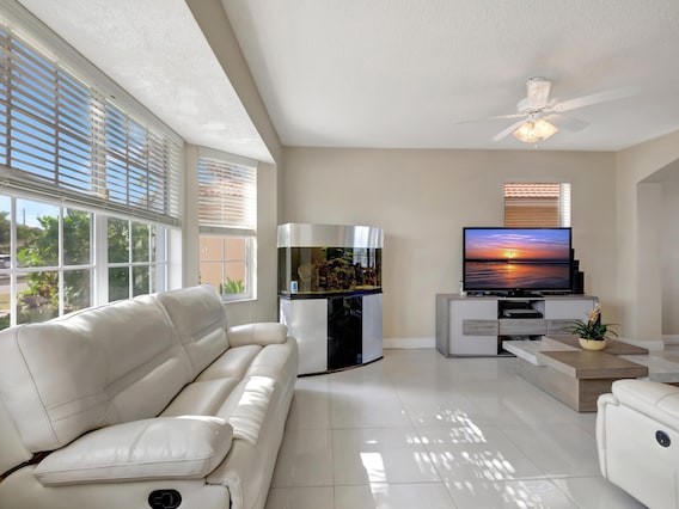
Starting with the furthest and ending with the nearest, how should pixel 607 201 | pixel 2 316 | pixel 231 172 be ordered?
pixel 607 201 > pixel 231 172 > pixel 2 316

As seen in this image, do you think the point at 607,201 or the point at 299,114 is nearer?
the point at 299,114

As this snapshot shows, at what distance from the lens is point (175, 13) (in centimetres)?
164

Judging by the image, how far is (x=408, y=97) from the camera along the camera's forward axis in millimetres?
3234

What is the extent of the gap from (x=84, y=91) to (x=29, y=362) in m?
1.59

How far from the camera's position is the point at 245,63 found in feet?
8.73

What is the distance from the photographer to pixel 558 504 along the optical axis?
1.81m

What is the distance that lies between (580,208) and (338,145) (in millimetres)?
3302

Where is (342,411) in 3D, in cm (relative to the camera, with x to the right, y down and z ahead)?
(2, 121, 289)

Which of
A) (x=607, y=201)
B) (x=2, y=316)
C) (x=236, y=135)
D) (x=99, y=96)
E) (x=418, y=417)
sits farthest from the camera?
(x=607, y=201)

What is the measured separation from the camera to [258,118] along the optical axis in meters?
3.23

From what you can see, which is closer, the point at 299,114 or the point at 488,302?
the point at 299,114

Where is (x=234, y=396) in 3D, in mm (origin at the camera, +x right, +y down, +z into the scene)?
(-544, 739, 1973)

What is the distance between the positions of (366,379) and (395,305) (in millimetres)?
1396

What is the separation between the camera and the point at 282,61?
2.65 m

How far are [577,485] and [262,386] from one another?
174 centimetres

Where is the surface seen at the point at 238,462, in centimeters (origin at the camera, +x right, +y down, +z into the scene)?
(-36, 75, 136)

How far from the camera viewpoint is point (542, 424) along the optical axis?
2666 mm

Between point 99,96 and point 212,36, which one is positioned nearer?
point 212,36

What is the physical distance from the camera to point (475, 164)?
16.0 feet

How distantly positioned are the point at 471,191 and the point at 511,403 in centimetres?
276

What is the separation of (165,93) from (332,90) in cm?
128

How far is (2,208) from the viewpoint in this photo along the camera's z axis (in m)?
1.65
